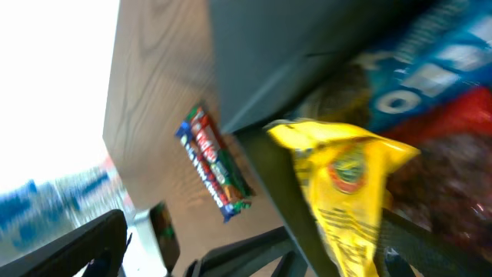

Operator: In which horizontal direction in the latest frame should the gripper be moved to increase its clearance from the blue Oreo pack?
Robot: Left
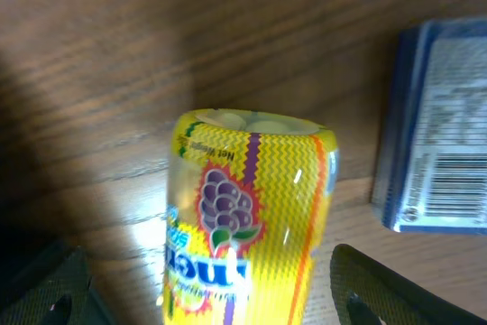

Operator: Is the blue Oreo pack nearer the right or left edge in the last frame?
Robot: Right
